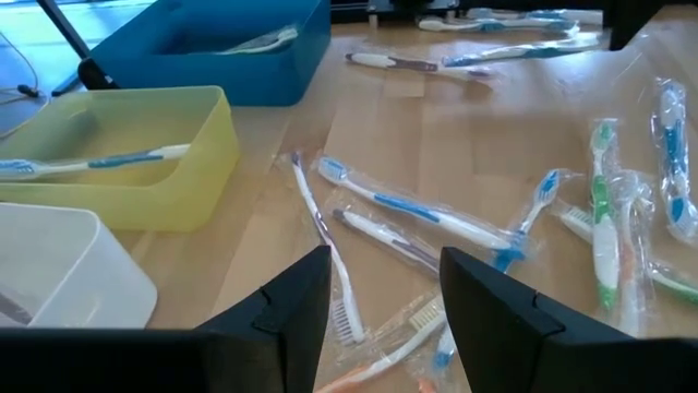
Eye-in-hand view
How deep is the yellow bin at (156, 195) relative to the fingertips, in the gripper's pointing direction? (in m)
Roughly 0.148 m ahead of the tips.
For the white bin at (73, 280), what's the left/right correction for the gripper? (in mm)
It comes to 161 mm left.
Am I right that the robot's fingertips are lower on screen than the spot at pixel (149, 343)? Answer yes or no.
No.
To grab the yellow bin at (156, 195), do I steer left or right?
Looks like left.
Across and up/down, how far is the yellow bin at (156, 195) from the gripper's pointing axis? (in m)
Shift 0.156 m left and 0.031 m down.
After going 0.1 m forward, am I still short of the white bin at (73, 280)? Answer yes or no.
No.
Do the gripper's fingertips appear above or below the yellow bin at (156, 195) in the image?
The gripper's fingertips appear below the yellow bin at (156, 195) in the image.
